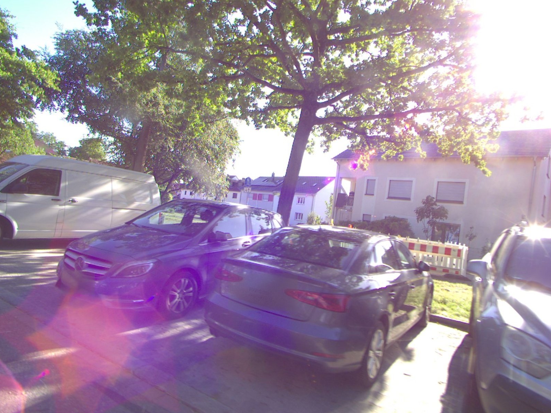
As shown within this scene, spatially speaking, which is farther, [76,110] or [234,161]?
[234,161]

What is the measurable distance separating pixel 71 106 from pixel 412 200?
2505 cm

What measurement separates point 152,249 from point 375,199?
25.8 meters

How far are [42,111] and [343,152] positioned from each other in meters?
23.3

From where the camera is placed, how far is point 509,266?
10.6 ft

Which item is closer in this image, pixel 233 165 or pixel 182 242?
pixel 182 242

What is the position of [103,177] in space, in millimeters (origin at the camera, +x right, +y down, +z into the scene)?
(-4479, -727, 8922)

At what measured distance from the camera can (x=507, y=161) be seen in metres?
22.0

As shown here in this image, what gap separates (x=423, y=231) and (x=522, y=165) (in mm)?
7313

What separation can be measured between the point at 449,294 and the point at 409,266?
4361mm

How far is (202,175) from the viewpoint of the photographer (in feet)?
96.3

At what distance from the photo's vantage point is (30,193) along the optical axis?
7411 millimetres

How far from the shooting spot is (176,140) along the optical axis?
80.1ft

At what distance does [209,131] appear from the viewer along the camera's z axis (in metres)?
26.3

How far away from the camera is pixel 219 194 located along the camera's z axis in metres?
29.4

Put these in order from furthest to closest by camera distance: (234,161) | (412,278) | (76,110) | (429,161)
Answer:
(234,161), (429,161), (76,110), (412,278)

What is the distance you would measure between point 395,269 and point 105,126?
21.6 m

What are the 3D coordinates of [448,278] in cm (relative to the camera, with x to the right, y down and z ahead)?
(588, 237, 1142)

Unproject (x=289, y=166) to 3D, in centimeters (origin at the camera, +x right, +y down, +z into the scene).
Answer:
(41, -110, 984)

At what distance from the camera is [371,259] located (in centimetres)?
339

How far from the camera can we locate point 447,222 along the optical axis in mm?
24082

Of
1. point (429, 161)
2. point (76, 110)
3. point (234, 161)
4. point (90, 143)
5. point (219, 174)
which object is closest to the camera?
point (76, 110)
